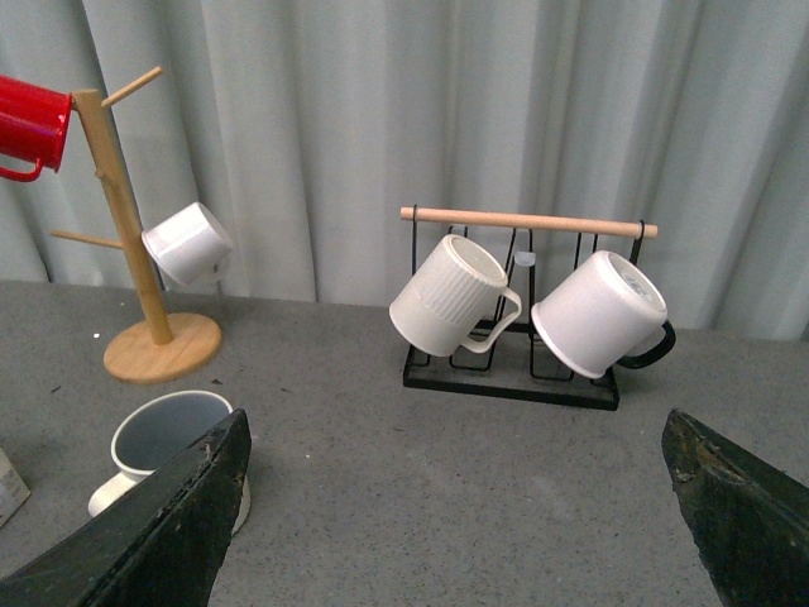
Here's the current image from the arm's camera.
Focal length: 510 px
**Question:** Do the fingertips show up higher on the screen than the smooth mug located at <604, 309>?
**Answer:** No.

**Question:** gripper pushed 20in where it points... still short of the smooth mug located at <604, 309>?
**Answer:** No.

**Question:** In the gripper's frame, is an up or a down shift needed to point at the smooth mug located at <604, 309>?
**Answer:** Down.

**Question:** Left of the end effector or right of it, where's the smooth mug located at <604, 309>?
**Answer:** Right.

